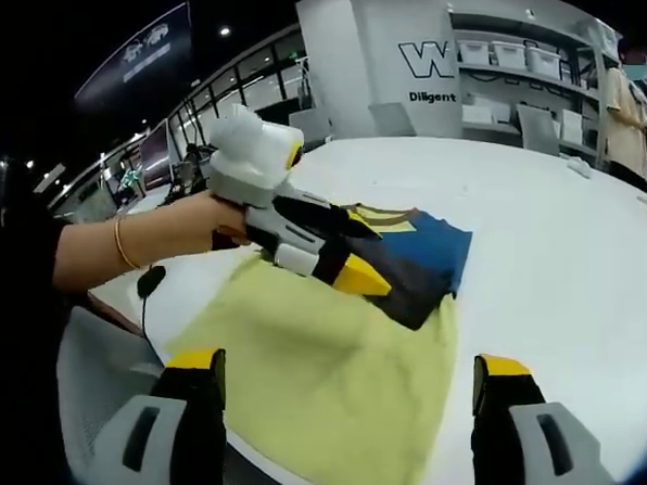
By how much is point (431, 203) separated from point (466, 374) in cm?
34.8

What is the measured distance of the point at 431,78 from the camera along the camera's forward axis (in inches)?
72.33

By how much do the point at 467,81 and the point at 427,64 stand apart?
481 millimetres

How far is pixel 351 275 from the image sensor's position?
17.8cm

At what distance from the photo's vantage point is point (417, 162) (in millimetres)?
649

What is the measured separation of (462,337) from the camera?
0.194 meters

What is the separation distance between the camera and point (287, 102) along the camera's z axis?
289.5cm

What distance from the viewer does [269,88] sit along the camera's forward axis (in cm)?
332.4

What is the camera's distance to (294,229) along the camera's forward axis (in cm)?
18.6

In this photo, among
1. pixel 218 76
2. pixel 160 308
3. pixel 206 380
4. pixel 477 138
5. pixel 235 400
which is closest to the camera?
pixel 206 380

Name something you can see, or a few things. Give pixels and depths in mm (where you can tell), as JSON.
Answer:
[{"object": "yellow template", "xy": [332, 381], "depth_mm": 198}, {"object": "shirt", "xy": [402, 263], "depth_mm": 304}, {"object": "white table", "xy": [547, 240]}]

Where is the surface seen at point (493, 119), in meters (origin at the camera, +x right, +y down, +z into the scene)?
(1.482, -1.135, 1.408)

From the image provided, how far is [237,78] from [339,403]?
5.061 m

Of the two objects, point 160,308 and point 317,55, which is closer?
point 160,308

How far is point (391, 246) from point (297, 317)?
0.571 ft

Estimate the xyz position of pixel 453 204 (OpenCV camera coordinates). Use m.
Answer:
(0.260, -0.079, 0.405)

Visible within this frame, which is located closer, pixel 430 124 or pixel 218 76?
pixel 430 124

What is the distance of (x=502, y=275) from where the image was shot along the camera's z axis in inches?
9.39
